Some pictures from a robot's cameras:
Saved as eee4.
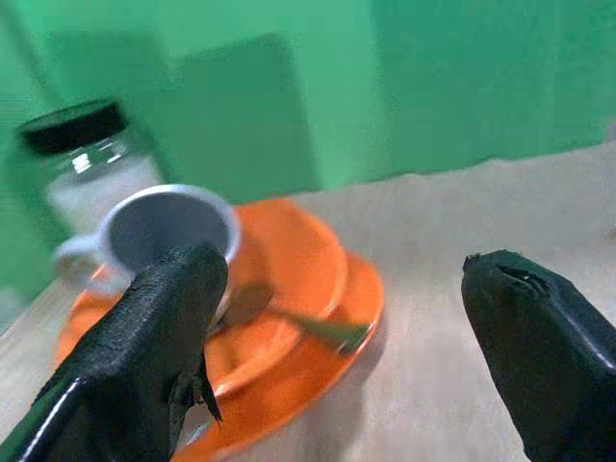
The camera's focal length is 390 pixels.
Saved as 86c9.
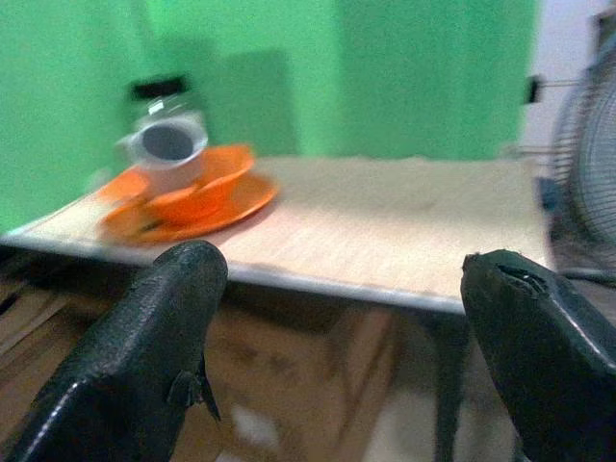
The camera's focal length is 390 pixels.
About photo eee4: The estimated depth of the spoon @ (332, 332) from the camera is 224 millimeters.
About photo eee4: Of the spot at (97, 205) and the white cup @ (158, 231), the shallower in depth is the white cup @ (158, 231).
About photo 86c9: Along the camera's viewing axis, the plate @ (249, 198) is 472 millimeters out.
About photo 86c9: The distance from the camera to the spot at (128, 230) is 453 millimeters.
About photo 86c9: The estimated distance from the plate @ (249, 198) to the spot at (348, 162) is 187 millimeters.
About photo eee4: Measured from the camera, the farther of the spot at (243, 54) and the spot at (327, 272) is the spot at (243, 54).
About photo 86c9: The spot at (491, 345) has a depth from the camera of 85 millimeters.
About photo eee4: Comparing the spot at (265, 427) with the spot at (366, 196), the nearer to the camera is the spot at (265, 427).
